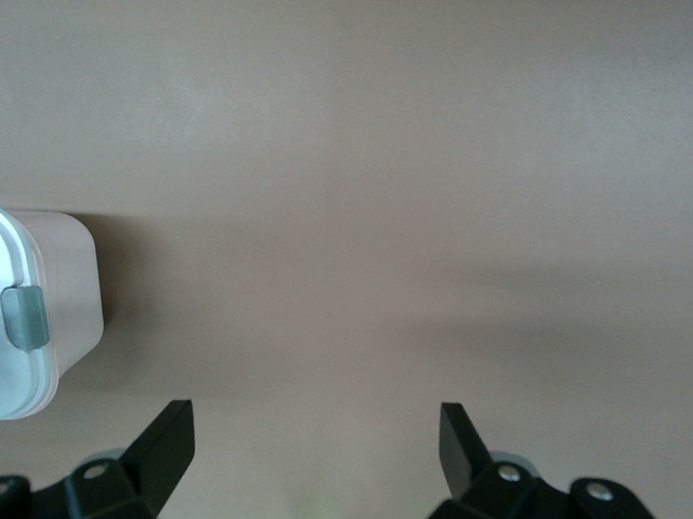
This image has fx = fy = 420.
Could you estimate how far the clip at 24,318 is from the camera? 41.3 cm
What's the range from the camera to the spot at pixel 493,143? 51.5 cm
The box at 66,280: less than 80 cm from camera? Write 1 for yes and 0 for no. 1
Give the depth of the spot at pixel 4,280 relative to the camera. 41.1 cm
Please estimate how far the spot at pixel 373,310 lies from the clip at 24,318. 38.7 cm
